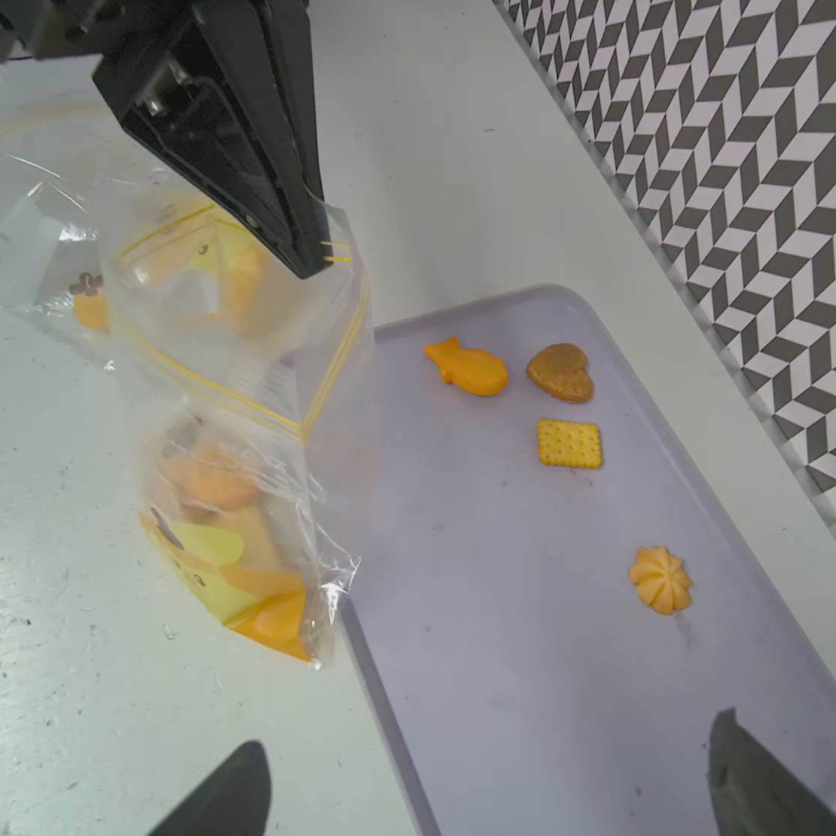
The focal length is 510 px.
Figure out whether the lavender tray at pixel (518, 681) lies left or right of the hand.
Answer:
Right
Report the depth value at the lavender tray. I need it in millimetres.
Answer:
312 mm
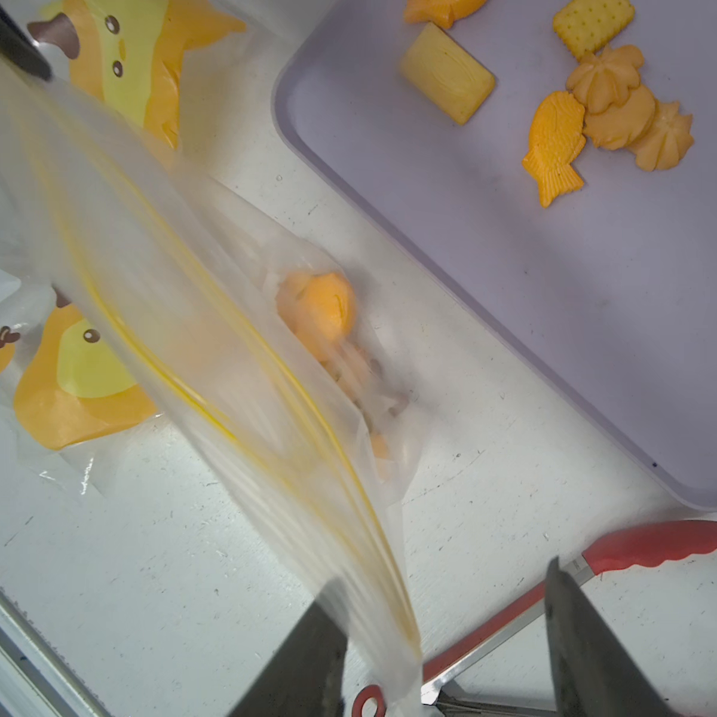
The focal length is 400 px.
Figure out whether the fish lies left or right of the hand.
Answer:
Right
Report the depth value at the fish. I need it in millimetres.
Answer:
264 mm
